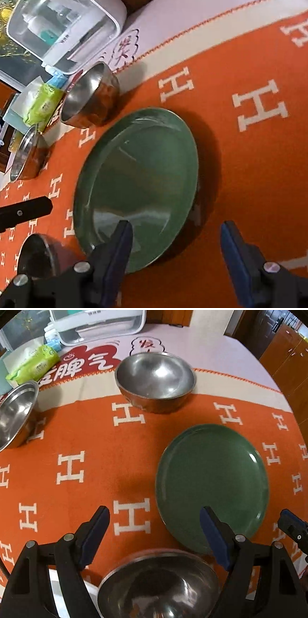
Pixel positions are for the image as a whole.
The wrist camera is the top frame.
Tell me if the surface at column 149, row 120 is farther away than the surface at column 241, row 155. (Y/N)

Y

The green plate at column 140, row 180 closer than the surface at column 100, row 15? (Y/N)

Y

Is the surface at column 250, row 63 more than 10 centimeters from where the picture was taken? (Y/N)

Y

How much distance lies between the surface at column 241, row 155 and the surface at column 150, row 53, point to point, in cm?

approximately 25.4 centimeters

